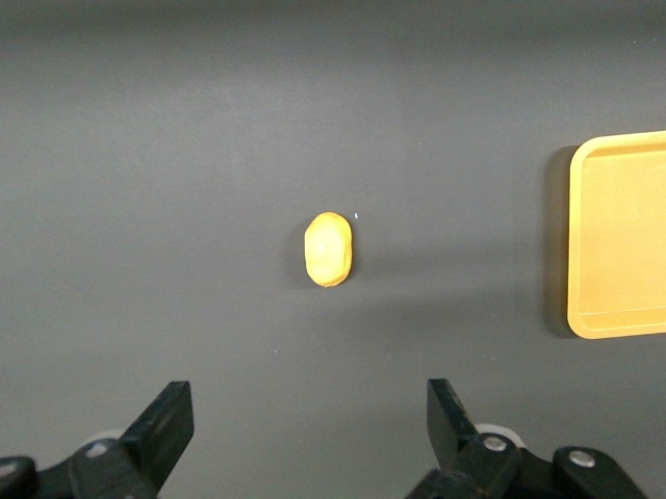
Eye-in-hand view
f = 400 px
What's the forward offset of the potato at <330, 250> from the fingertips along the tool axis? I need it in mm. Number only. 329
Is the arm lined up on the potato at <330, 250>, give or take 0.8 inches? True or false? False.
